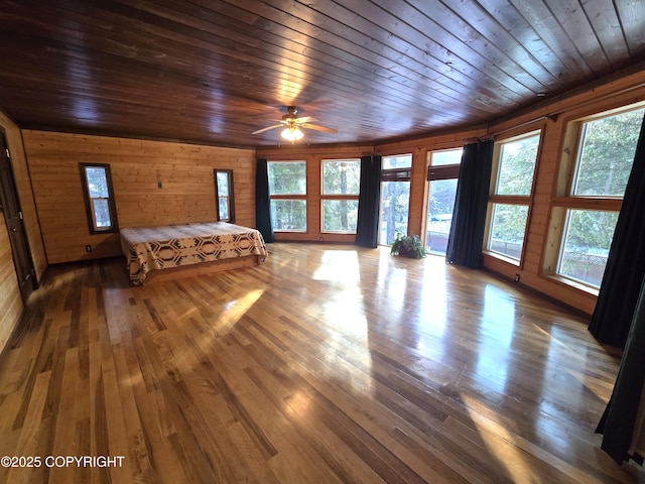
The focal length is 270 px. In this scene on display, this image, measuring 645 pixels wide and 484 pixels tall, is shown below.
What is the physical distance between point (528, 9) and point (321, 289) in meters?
3.29

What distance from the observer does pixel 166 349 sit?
2391 millimetres

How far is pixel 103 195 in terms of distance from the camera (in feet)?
17.0

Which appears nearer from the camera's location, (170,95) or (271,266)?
(170,95)

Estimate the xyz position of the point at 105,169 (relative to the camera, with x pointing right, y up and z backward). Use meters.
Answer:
(-4.13, 1.37, -5.12)

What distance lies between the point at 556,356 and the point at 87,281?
231 inches

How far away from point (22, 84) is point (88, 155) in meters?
2.48

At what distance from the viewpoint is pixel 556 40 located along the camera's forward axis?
2055 mm

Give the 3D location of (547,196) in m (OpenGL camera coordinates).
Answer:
(2.91, 0.59, -3.47)

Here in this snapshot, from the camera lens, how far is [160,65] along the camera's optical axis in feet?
7.75

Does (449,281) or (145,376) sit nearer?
(145,376)

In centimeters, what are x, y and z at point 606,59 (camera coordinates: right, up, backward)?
(251, 161, -238)

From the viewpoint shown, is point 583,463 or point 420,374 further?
point 420,374

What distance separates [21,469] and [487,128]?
20.2 feet

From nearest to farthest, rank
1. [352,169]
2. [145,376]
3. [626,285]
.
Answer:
[145,376] → [626,285] → [352,169]

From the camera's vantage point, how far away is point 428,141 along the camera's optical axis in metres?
5.39

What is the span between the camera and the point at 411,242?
224 inches

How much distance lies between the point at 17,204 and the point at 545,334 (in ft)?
21.4

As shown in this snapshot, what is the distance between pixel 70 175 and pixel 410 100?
5808 millimetres

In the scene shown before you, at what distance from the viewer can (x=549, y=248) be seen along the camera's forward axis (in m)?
3.51

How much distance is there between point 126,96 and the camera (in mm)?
3152

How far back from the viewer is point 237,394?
6.14 feet

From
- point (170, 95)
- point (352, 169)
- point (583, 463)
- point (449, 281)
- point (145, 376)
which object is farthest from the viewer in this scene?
point (352, 169)
